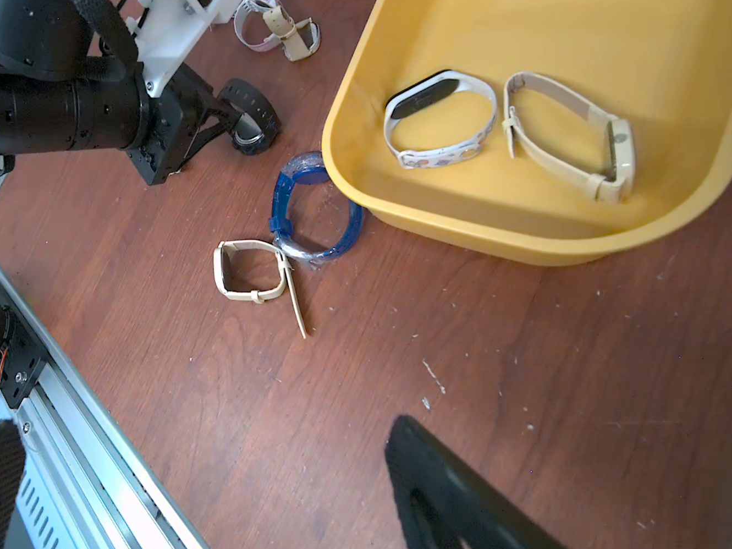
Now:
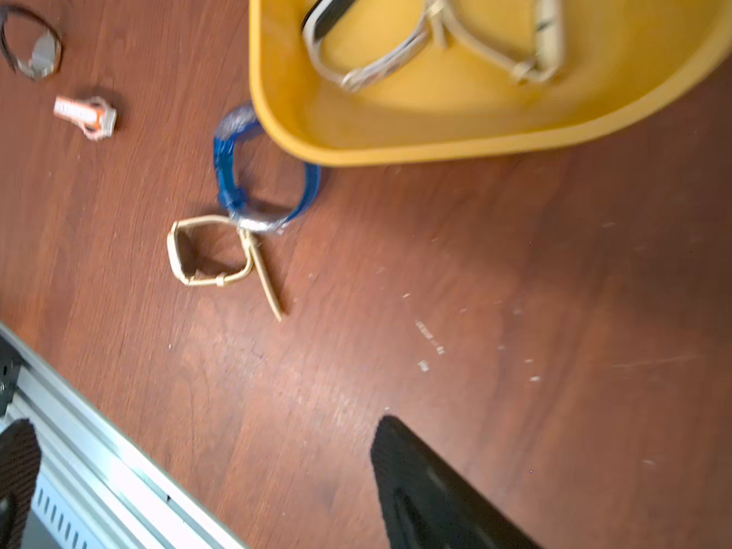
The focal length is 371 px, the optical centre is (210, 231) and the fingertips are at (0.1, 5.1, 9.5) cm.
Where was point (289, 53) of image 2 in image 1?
[366, 120]
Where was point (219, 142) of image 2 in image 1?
[283, 177]
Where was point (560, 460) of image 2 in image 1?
[553, 512]
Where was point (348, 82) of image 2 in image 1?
[403, 157]
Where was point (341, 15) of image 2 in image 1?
[421, 107]
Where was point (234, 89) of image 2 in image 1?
[287, 151]
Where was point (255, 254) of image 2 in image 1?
[289, 277]
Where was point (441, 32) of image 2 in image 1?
[511, 142]
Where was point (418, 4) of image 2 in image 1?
[487, 119]
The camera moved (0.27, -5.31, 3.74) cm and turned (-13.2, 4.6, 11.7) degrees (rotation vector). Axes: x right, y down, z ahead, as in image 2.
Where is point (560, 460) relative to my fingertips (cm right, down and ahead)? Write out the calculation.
Same point in image 1: (553, 512)
Lens distortion: small
Corrected for the turn = (553, 512) rotated by (13.2, -4.6, -11.7) degrees = (502, 327)
Disparity in y = 327 - 460 = -133 px
Pixels from centre = 327 - 231 = 96 px
Depth = (focal length · move down - pixels from centre · move ahead) / disparity = (371 · (-5.31) - 96 · 3.74) / (-133) = (-1970.01 - 359.04) / (-133) = -2329.05 / (-133) = 17.5 cm
Right of the camera ≈ 16.6 cm
Down from the camera ≈ 10.1 cm
From the fingertips = (right, down, depth) - fingertips = (16.6, 10.1, 17.5) - (0.1, 5.1, 9.5) = (16.5, 5.0, 8.0) cm
If I closed now, would that point be between the fingertips? no
